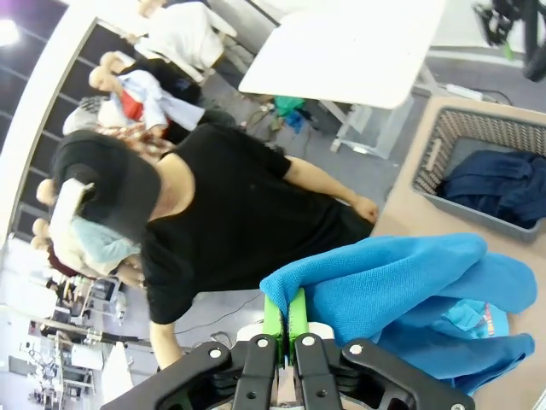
Q1. How far is pixel 432,80 from where the picture was taken? A rough figure will do. Tell me briefly.
A1. 4 ft, roughly.

Q2. If you measured from the camera, would pixel 253,228 or pixel 337,131 be closer? Tell me briefly.
A2. Closer: pixel 253,228

Q3. Pixel 373,35 — depth? A rough figure will do. Answer in a sentence.
A3. That's 4 ft.

Q4. I'd like to know which is nearer the camera: pixel 409,123 or pixel 199,35. Answer in a sentence.
A4. Pixel 409,123 is closer.

Q5. How far does the camera sit from pixel 15,233? A rough figure will do. Tell me briefly.
A5. Roughly 18 ft.

Q6. Work out how far pixel 253,228 is from pixel 373,35. A rough figure will do. Tell me briefly.
A6. Roughly 3 ft in a straight line.

Q7. Please estimate how far pixel 432,80 lies from pixel 199,35. A rough figure will do. Tell me briefly.
A7. About 7 ft, straight-line.

